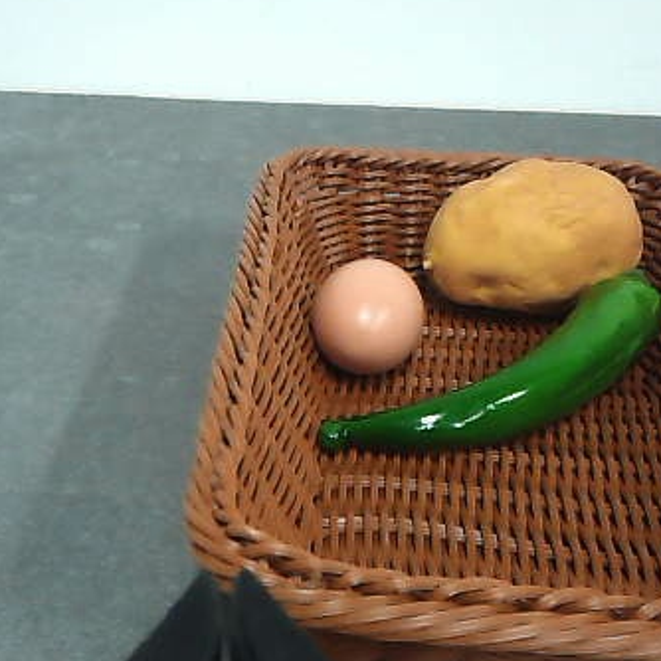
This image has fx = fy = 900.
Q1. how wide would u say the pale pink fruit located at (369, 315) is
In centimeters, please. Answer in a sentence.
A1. The real width of the pale pink fruit located at (369, 315) is roughly 4.4 cm.

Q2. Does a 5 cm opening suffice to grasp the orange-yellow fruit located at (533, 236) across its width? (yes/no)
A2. no

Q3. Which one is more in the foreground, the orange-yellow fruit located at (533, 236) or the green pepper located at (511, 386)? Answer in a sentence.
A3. Between the orange-yellow fruit located at (533, 236) and the green pepper located at (511, 386), the one closer to the camera is the green pepper.

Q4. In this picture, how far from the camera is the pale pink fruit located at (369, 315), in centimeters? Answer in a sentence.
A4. The pale pink fruit located at (369, 315) lies at roughly 33.6 cm from the camera.

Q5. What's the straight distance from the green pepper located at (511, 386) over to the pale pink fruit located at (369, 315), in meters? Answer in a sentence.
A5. Measured in 3D, the distance from the green pepper located at (511, 386) to the pale pink fruit located at (369, 315) is 0.058 m.

